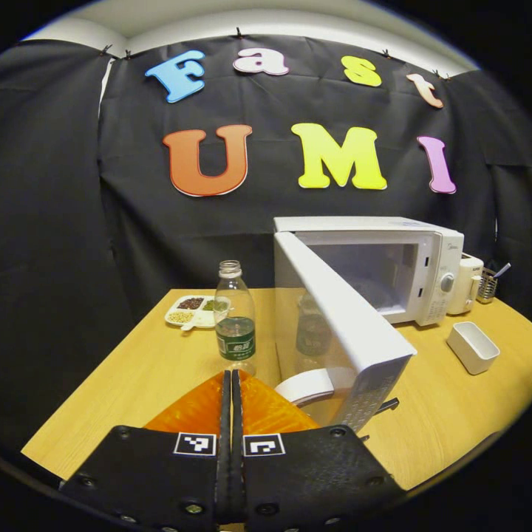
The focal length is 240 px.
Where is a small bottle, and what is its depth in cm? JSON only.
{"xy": [235, 315], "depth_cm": 29.8}
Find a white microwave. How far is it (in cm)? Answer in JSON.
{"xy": [366, 267], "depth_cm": 55.8}
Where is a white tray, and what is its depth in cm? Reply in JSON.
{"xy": [205, 320], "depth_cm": 50.8}
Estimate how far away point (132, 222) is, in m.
0.735
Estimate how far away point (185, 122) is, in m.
0.654
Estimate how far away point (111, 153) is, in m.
0.656
